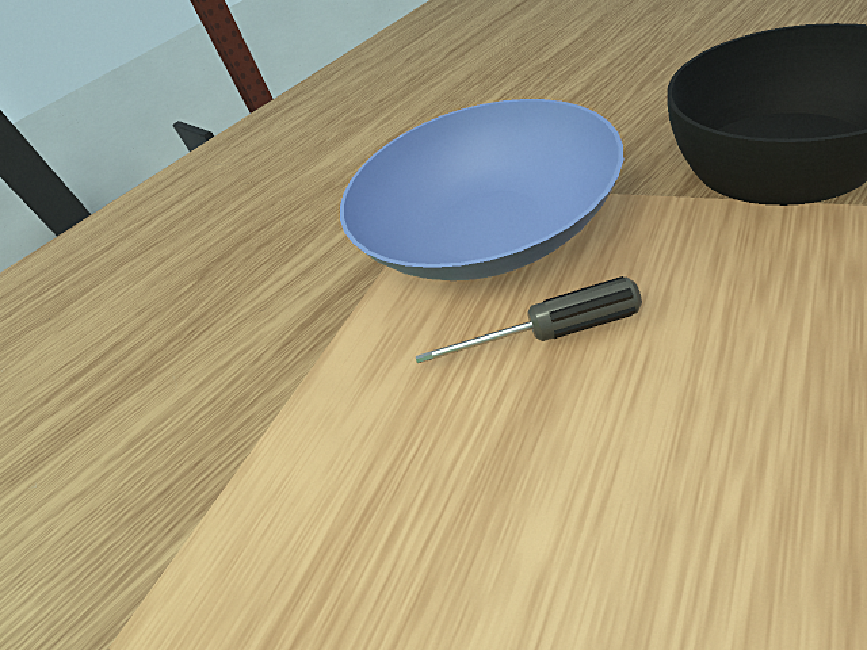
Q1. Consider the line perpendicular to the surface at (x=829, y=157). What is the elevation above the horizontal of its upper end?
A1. 10°

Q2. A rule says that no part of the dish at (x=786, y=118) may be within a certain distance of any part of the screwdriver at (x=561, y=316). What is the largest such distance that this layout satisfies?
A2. 0.09 meters

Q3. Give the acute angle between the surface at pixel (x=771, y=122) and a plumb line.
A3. 90°

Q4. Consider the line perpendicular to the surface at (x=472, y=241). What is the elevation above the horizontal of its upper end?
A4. 90°

